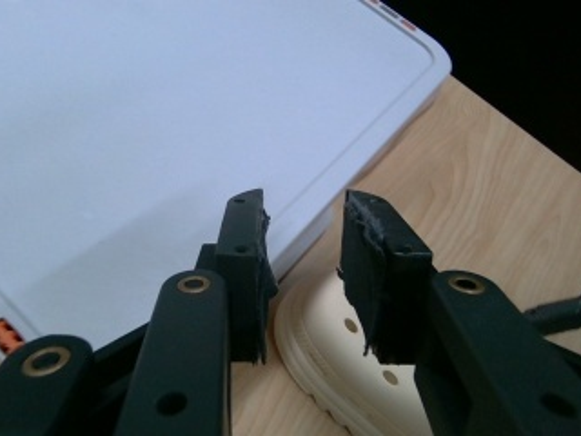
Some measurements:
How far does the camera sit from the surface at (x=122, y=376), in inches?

Approx. 2.6 in.

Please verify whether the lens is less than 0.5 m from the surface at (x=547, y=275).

Yes.

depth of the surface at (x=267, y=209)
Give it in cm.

Approx. 13.8 cm.

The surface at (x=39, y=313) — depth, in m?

Approx. 0.099 m.

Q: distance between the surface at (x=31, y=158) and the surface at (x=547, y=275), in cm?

Approx. 45.3 cm.

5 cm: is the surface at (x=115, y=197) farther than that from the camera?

Yes.

